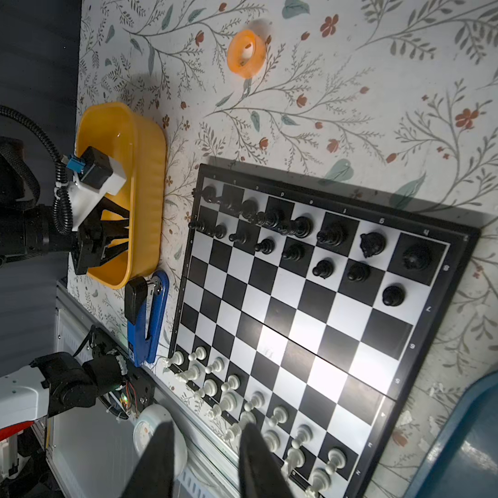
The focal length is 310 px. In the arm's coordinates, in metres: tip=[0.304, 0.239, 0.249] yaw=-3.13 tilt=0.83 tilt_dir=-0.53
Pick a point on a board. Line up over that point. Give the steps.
Board: pixel (312, 343)
Spot straight below the gripper: (385, 312)
Gap right in the picture ≈ -0.063 m
Gap up in the picture ≈ -0.038 m
Picture right, in the arm's axes = (cos(yaw), sin(yaw)) = (cos(-3.13), sin(-3.13)) = (-1.000, -0.012)
Picture up, in the arm's axes = (-sin(yaw), cos(yaw)) = (0.012, -1.000)
Move = gap right * picture right + gap up * picture up = -0.063 * (-1.000, -0.012) + (-0.038) * (0.012, -1.000) = (0.063, 0.039) m
Target = tip + move = (0.304, 0.239) + (0.063, 0.039) = (0.367, 0.278) m
Distance to move = sqrt(0.063^2 + 0.039^2) = 0.074 m
Already lined up (within 0.02 m)? 0.074 >= 0.02, so no
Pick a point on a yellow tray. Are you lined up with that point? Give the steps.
Yellow tray: pixel (142, 155)
Spot straight below the gripper: (385, 312)
Gap right in the picture ≈ -0.282 m
Gap up in the picture ≈ 0.163 m
Picture right, in the arm's axes = (cos(yaw), sin(yaw)) = (cos(-3.13), sin(-3.13)) = (-1.000, -0.012)
Picture up, in the arm's axes = (-sin(yaw), cos(yaw)) = (0.012, -1.000)
Move = gap right * picture right + gap up * picture up = -0.282 * (-1.000, -0.012) + 0.163 * (0.012, -1.000) = (0.284, -0.160) m
Target = tip + move = (0.304, 0.239) + (0.284, -0.160) = (0.588, 0.079) m
Distance to move = sqrt(0.284^2 + (-0.160)^2) = 0.326 m
Lined up (within 0.02 m)? 0.326 >= 0.02, so no
